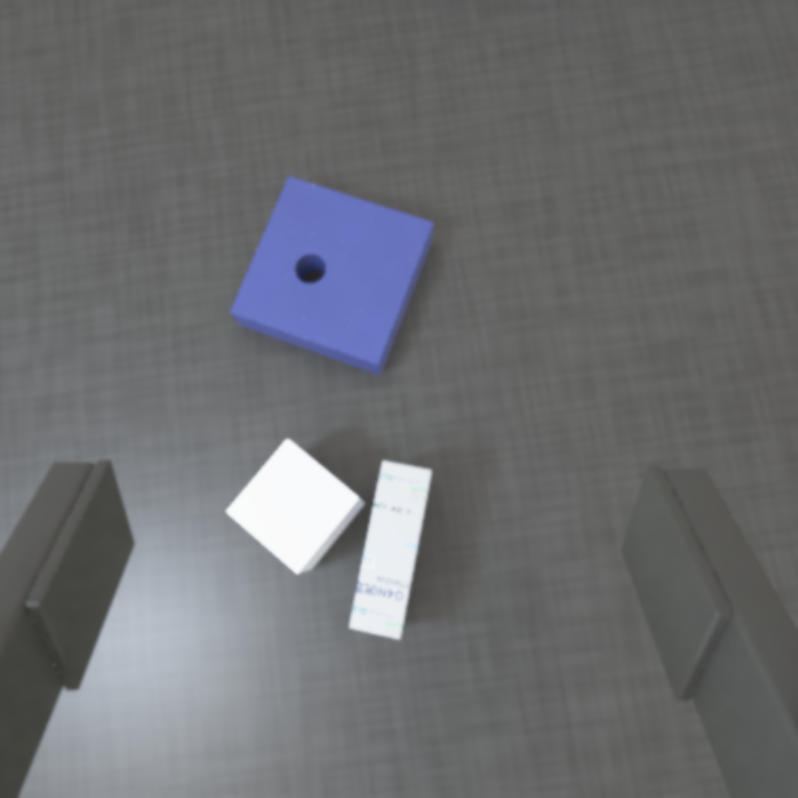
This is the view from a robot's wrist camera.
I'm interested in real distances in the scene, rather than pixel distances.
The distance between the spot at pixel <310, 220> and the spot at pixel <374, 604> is 21 cm.
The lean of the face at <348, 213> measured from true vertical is 90 deg.
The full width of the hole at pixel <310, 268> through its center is 2 cm.
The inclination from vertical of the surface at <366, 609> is 90 deg.
